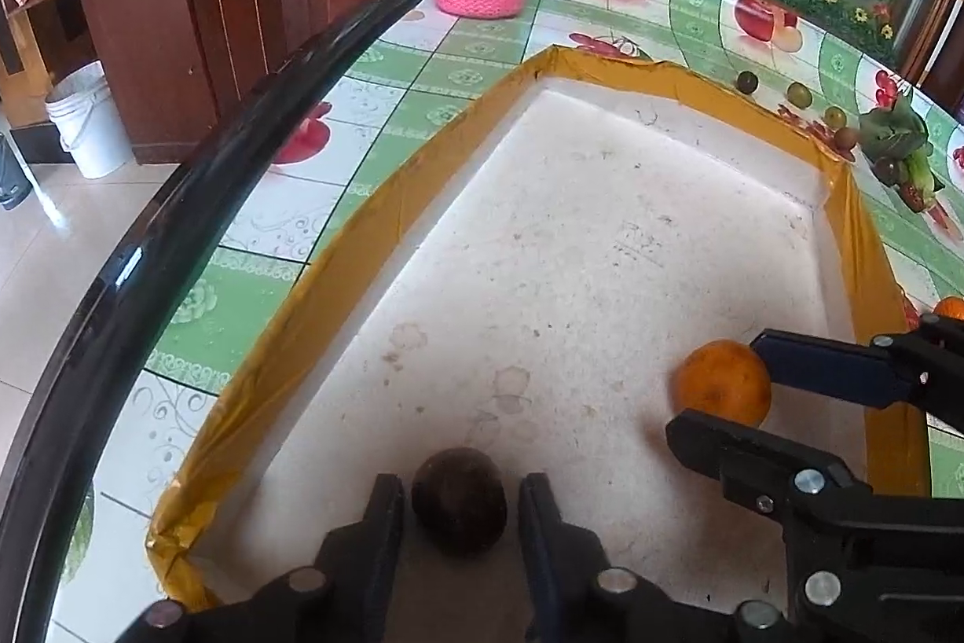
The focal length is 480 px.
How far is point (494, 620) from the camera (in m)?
0.11
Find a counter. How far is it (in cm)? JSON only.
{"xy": [277, 214], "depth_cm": 18.4}
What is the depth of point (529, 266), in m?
0.18
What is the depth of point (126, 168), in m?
1.31
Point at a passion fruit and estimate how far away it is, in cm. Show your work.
Position in the image: (460, 501)
Edges: (414, 515), (505, 492)
Span in pixels = sqrt((505 - 414)^2 + (515 - 492)^2) = 94 px
Actual span ≈ 2.3 cm
Distance = focal length * actual span / span in pixels = 480 * 2.3 / 94 = 11.7 cm
